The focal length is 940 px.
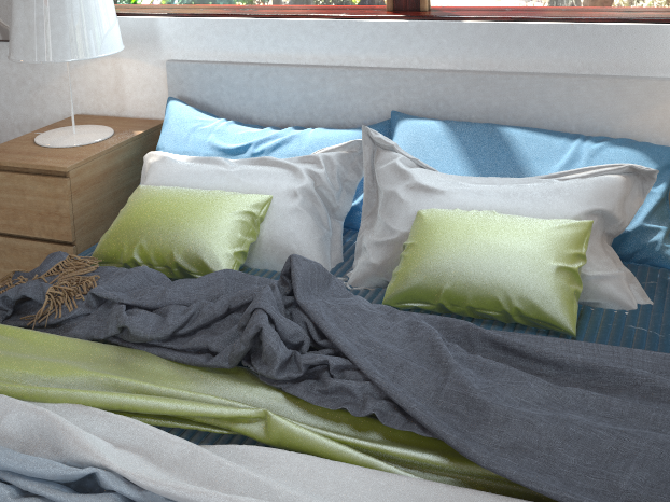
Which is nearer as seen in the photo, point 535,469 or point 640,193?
point 535,469

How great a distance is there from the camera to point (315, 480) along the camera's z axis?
1776mm

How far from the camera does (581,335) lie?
7.61 feet

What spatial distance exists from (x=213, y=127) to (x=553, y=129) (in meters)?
1.12

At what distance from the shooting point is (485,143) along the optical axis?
2882 mm

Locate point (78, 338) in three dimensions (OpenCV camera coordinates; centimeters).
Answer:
(-60, 20, 227)

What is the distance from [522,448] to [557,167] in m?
1.25

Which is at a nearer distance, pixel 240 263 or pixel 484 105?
pixel 240 263

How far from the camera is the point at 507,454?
5.60ft

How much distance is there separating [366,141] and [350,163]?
4.3 inches

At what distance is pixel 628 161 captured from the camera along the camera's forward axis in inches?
108

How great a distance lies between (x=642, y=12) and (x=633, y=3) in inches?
1.5

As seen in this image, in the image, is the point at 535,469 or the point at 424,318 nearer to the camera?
the point at 535,469

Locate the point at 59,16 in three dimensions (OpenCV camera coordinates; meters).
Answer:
(-0.92, -0.76, 3.01)

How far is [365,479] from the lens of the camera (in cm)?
176

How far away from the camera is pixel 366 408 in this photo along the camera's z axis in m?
1.87

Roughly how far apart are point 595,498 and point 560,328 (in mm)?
718

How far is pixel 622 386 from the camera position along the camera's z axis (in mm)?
1877

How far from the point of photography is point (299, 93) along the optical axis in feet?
10.7

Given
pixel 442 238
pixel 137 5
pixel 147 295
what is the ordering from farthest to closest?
1. pixel 137 5
2. pixel 442 238
3. pixel 147 295

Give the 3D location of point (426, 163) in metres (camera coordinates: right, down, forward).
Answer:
(0.28, -0.27, 2.90)

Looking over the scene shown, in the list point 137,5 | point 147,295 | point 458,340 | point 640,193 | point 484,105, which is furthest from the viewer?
point 137,5

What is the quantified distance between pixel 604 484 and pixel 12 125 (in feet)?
9.74
